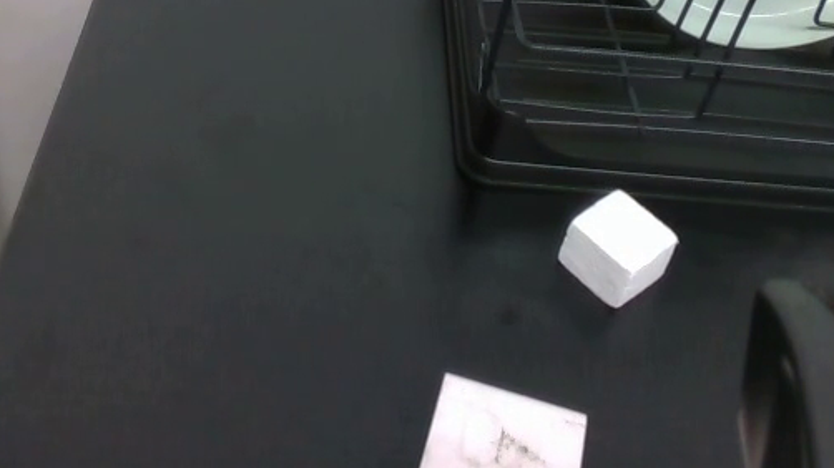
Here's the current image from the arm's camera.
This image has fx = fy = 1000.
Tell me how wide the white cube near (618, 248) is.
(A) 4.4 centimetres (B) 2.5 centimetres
A
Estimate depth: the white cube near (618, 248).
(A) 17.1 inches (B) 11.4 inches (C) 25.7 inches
A
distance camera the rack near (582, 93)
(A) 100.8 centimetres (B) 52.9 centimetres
B
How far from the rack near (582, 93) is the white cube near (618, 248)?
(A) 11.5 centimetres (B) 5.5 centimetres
A
